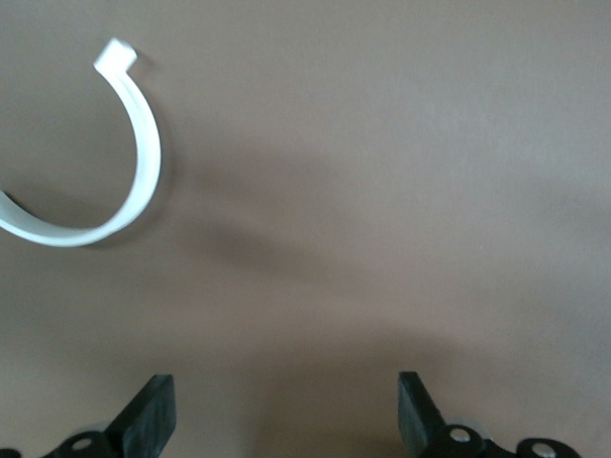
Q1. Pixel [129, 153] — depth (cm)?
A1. roughly 32cm

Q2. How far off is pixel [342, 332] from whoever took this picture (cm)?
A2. roughly 35cm

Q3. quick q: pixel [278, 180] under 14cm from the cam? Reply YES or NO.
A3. NO

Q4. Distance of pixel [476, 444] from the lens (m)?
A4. roughly 0.10m

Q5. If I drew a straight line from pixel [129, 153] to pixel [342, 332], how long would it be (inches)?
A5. roughly 9in

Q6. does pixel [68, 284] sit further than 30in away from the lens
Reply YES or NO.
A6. NO

